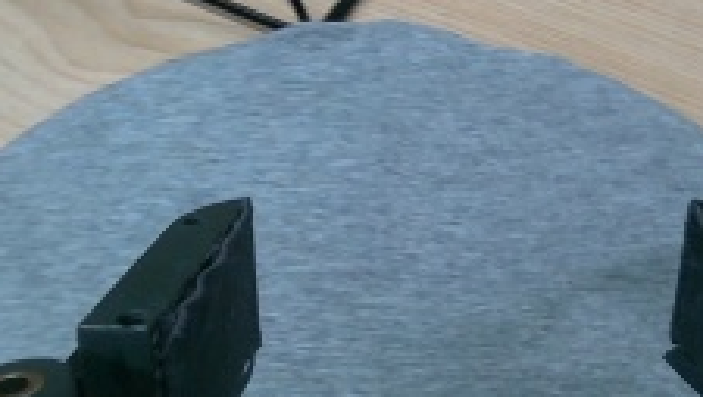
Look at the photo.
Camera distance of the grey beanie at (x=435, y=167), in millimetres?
170 mm.
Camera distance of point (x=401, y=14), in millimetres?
206 mm.
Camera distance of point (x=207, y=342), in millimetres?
80 mm.
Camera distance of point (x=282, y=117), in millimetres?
181 mm.
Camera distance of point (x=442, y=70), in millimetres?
184 mm.
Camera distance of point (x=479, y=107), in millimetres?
177 mm.
